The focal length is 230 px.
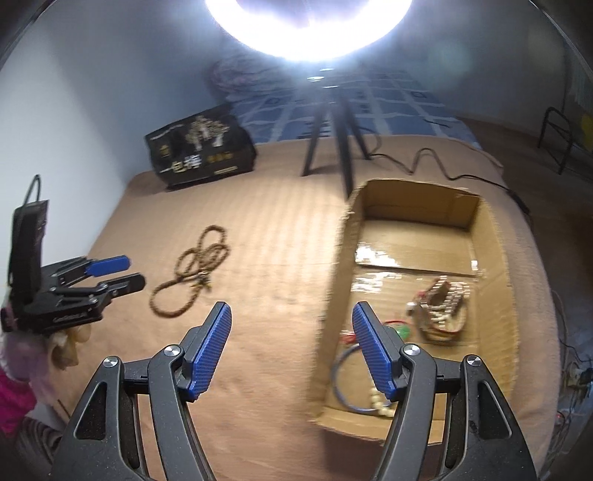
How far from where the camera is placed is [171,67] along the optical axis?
2.040ft

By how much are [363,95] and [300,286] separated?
0.762 meters

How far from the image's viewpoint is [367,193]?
26.5 cm

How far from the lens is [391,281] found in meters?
0.234

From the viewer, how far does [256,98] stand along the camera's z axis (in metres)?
0.870

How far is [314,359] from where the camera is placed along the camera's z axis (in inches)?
6.03

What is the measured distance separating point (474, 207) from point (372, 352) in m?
0.254

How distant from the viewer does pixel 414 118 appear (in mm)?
497

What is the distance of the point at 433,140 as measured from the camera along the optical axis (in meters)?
0.393

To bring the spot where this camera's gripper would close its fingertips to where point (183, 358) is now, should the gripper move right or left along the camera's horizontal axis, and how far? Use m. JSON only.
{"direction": "left", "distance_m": 0.042}

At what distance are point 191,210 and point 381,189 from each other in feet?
1.135

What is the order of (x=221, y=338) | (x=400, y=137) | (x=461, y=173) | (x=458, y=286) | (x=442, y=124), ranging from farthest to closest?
(x=442, y=124) → (x=400, y=137) → (x=461, y=173) → (x=458, y=286) → (x=221, y=338)

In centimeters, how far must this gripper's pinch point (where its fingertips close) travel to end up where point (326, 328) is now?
6.1

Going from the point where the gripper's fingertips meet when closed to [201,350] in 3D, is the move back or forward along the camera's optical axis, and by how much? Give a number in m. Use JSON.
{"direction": "back", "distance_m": 0.052}

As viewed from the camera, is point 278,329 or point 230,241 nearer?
point 278,329

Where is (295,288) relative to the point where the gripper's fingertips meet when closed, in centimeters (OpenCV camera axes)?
(0.3, 1.4, 13.5)

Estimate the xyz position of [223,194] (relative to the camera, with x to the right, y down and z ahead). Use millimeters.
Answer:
(-133, -101, 422)

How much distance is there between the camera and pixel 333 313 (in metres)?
0.190

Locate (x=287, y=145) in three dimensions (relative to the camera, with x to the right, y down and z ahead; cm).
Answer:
(-1.0, -22.7, 47.9)

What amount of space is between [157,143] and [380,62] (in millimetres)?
1332

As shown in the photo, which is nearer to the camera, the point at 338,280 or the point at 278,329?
the point at 338,280

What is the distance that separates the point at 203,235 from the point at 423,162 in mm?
414

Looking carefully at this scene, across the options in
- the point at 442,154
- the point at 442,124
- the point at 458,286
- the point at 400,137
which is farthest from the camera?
the point at 442,124

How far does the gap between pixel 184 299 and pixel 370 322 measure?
0.274 metres

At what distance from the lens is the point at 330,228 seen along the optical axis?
12.21 inches

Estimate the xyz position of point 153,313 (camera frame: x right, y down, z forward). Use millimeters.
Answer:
(-207, 102, 286)

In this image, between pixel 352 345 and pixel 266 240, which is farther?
pixel 266 240
